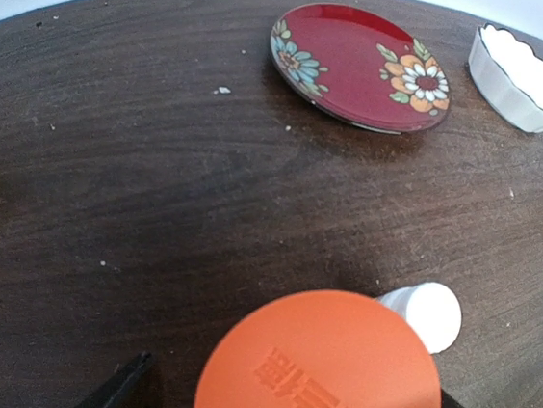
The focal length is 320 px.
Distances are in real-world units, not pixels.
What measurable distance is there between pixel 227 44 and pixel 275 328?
244 mm

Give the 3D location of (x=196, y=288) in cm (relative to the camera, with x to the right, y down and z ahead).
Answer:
(-3.9, 4.4, 16.3)

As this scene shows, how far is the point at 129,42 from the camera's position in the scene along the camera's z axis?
234mm

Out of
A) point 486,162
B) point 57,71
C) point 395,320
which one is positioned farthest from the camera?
point 486,162

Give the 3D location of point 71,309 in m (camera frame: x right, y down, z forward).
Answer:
(-0.108, 0.057, 0.146)

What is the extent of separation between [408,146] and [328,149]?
2.62 inches

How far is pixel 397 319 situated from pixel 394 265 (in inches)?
5.12

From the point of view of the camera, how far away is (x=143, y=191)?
181 millimetres

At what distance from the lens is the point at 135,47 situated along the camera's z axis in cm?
23.3

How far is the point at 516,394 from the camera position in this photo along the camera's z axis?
156 mm

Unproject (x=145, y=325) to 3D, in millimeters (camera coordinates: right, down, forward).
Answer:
(-64, 62, 150)

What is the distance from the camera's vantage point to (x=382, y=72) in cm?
24.7

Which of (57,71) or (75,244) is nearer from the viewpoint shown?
(75,244)

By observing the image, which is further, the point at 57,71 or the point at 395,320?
the point at 57,71

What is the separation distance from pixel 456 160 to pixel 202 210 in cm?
19.8

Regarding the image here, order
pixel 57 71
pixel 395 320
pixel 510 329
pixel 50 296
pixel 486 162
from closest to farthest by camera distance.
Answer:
pixel 395 320 → pixel 50 296 → pixel 510 329 → pixel 57 71 → pixel 486 162

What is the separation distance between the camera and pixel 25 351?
13.0 cm

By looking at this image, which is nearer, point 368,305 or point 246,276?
point 368,305

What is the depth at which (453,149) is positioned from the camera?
23.4 cm

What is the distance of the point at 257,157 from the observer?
0.202 metres

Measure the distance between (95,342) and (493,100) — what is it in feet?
1.251

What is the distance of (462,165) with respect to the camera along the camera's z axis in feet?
0.751

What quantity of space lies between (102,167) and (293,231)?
124 mm
